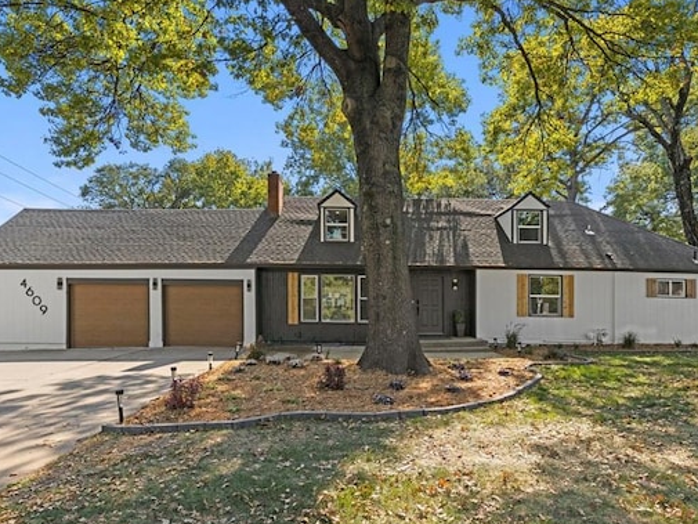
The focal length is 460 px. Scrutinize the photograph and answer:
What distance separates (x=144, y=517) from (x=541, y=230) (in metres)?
14.6

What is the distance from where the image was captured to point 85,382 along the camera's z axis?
910 centimetres

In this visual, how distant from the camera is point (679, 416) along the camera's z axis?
6.31m

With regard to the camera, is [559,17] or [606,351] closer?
[559,17]

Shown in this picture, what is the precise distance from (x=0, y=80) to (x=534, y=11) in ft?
36.3

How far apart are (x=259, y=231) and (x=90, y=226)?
5934 mm

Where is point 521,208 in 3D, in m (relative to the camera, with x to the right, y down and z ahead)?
(5.76, -1.80, 15.39)

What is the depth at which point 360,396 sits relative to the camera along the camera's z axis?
23.4 ft

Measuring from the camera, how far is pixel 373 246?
8.91 m

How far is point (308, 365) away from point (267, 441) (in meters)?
4.56

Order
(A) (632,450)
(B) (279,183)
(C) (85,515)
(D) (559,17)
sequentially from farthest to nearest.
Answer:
(B) (279,183) > (D) (559,17) > (A) (632,450) > (C) (85,515)

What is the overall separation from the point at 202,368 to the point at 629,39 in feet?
38.7

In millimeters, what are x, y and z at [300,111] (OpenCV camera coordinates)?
(-1405, -4376, 13409)

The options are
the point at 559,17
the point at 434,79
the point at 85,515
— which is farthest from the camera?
the point at 434,79

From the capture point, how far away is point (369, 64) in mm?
9118

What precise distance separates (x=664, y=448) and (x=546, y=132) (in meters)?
9.72

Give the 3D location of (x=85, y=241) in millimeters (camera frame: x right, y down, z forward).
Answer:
(-8708, -684, 15246)

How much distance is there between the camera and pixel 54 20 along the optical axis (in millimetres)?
9072

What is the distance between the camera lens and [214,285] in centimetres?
1445

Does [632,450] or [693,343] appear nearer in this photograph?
[632,450]

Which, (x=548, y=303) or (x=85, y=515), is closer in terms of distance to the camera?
(x=85, y=515)

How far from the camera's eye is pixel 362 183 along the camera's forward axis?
9.02 meters

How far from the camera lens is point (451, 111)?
42.5 feet
